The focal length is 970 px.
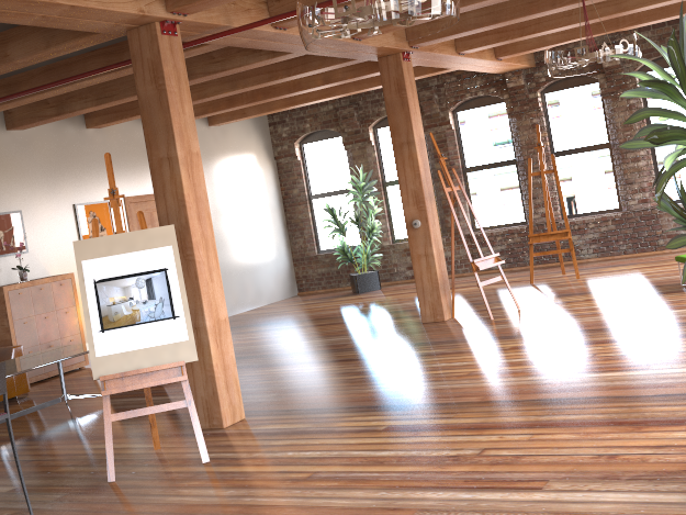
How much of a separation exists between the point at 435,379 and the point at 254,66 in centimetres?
425

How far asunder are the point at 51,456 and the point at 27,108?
5845 millimetres

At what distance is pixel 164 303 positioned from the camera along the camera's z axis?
21.3 ft

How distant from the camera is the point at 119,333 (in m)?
6.40

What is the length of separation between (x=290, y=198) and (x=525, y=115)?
452 cm

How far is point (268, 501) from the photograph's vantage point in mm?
5278

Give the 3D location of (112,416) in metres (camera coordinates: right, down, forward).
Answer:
(-1.50, 1.04, 6.31)

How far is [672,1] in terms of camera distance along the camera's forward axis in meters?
11.1

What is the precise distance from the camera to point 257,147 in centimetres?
1706

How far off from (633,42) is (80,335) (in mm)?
7484

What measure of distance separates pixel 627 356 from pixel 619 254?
7.64 m

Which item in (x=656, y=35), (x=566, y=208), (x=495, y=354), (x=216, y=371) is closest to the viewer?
(x=216, y=371)

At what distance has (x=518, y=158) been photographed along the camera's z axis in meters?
15.5

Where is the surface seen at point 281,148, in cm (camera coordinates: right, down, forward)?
(-111, -196, 1742)

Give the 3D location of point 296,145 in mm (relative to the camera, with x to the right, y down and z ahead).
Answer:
(-828, -2008, 17349)

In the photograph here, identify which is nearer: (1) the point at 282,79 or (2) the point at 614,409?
(2) the point at 614,409

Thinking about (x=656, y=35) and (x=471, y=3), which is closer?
(x=471, y=3)

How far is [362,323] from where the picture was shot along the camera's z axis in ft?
39.8

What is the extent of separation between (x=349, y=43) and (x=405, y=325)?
21.2 feet

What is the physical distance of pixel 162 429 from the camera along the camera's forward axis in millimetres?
7590

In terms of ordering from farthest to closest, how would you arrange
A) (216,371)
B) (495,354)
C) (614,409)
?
(495,354)
(216,371)
(614,409)

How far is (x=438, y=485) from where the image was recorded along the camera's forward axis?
5099 mm

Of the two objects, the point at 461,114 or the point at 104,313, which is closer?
the point at 104,313
